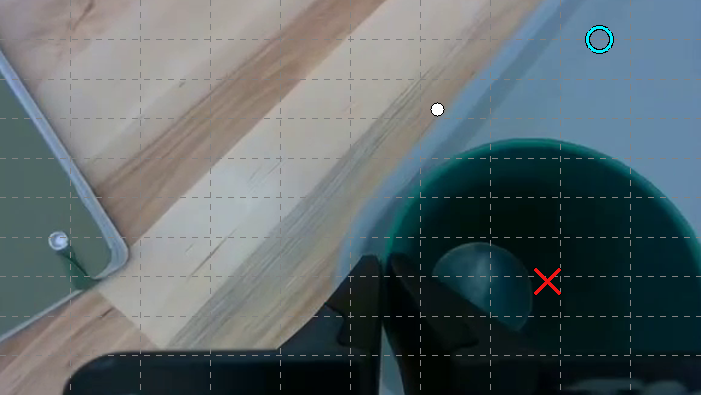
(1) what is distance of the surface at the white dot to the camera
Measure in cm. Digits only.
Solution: 22.5
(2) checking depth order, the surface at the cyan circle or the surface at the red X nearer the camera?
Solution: surface at the red X
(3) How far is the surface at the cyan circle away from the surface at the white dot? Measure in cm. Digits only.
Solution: 12.1
